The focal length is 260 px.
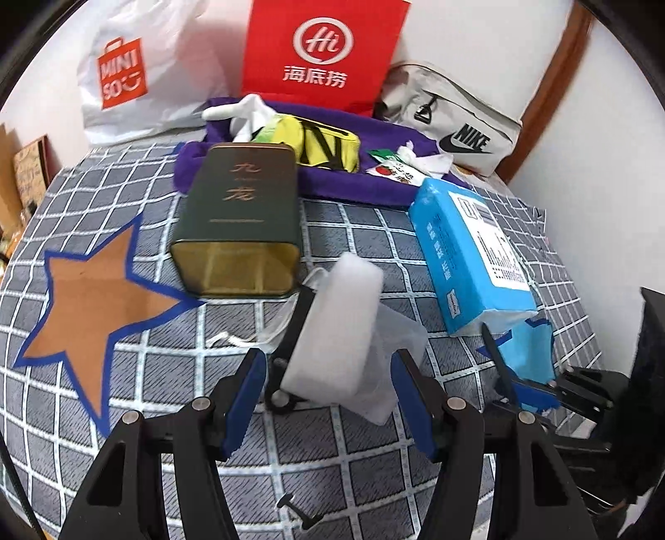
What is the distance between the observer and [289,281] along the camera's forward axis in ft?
0.56

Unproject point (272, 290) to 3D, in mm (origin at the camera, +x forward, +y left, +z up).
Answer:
(179, 40, -1)

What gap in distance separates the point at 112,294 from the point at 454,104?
56.2cm

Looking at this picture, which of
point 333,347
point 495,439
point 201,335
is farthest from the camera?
point 201,335

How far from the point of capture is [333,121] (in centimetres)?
35.3

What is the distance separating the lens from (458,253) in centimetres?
19.2

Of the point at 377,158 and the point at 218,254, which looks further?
the point at 377,158

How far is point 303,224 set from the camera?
0.23m

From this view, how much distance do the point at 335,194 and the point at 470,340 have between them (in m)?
0.20

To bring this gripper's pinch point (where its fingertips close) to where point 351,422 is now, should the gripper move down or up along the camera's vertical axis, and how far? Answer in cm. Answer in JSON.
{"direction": "down", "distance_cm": 5.2}

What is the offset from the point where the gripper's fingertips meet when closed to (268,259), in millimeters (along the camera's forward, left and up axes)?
(17, 35, 52)

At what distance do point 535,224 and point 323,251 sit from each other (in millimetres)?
515

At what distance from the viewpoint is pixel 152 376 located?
0.427ft

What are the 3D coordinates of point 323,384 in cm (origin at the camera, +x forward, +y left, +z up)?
(12.0, 0.2, -4.7)

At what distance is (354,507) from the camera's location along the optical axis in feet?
0.39

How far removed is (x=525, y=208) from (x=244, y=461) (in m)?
0.66

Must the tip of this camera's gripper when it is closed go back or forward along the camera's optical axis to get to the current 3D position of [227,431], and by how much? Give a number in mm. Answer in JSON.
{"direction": "back", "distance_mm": 65}

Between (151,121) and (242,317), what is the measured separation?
0.33 meters

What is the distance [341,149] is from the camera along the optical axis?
272 millimetres

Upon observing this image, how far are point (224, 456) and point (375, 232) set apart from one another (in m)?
0.23

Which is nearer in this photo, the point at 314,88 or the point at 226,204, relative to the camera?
the point at 226,204

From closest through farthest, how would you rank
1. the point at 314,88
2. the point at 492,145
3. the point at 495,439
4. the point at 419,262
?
the point at 495,439
the point at 419,262
the point at 314,88
the point at 492,145

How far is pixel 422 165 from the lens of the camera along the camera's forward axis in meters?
0.33

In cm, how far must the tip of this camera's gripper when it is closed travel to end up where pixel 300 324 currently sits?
5.1

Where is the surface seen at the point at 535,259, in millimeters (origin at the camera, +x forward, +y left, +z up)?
(324, -349, 50)

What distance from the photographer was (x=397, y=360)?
0.11 metres

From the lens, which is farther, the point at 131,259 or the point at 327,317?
the point at 131,259
